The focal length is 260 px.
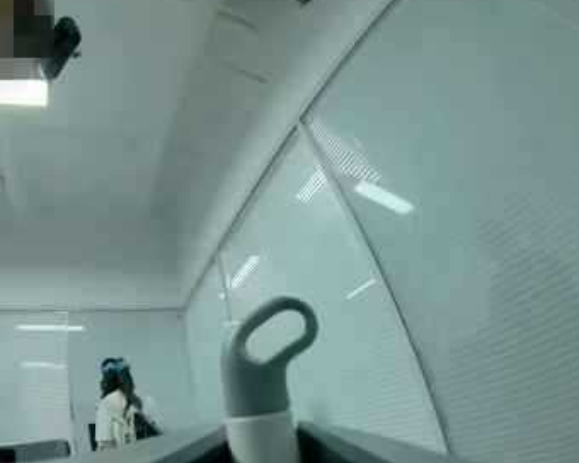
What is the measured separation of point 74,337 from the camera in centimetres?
178.0

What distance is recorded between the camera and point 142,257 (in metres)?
2.687

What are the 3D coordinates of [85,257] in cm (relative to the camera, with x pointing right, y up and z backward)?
(-215.6, -17.2, -231.8)

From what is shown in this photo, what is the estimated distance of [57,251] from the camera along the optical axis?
2171mm

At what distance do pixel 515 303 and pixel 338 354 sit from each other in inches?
25.15

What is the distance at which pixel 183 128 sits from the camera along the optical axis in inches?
92.45

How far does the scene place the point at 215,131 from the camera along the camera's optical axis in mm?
2319

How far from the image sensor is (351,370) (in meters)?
0.845

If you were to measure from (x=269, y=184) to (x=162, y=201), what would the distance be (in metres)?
1.983

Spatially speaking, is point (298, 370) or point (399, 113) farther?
point (298, 370)

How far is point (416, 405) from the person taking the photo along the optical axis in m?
0.623

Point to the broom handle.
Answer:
(261, 412)

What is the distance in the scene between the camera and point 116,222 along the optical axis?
277.4 cm

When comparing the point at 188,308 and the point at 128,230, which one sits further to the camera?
the point at 128,230

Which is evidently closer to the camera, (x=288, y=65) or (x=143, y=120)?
(x=288, y=65)

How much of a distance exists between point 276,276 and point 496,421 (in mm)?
1086

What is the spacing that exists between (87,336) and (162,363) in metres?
0.767

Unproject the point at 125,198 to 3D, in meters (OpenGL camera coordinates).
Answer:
(-1.845, 0.453, -2.697)
